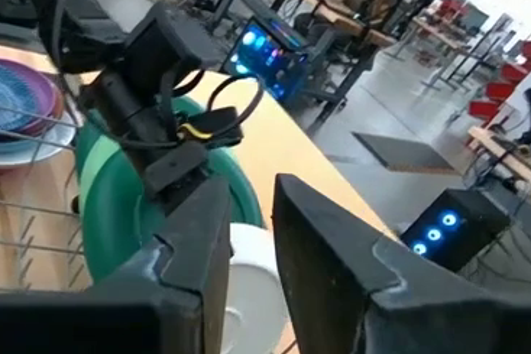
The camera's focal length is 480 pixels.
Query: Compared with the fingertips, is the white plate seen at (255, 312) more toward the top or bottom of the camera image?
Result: bottom
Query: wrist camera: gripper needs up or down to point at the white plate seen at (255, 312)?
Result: down
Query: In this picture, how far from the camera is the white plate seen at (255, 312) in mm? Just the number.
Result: 477
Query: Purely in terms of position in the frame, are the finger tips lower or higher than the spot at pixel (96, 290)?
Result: higher
